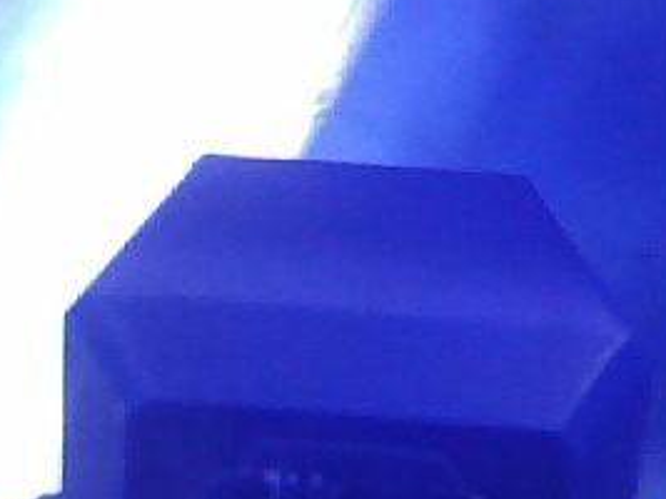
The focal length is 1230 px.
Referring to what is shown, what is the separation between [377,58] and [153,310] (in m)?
0.144

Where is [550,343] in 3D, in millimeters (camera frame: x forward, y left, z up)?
(94, -17, -7)

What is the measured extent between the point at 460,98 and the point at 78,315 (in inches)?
5.71

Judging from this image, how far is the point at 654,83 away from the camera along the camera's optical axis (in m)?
0.224

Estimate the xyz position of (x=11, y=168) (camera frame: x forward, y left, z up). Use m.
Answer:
(0.244, 0.063, 0.016)

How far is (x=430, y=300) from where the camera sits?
0.328 feet

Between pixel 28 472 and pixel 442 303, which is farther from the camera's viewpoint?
pixel 28 472

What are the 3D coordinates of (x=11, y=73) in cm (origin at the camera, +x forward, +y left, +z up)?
(24.4, 6.3, 3.4)

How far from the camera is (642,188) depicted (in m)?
0.224

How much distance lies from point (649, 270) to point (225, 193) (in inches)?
4.62

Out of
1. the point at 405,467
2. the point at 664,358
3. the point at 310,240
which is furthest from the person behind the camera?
the point at 664,358

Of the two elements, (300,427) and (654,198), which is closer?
(300,427)

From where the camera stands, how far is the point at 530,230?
120 mm

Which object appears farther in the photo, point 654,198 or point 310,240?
point 654,198

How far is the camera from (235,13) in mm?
236

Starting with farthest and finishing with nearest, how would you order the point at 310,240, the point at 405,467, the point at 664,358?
1. the point at 664,358
2. the point at 310,240
3. the point at 405,467

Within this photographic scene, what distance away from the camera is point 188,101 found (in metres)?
0.238

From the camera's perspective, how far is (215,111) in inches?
9.34

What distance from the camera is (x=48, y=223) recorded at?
243mm

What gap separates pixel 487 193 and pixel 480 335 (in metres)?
0.042

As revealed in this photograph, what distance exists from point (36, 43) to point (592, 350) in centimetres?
17.5

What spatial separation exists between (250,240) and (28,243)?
141mm

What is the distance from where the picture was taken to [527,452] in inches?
3.38
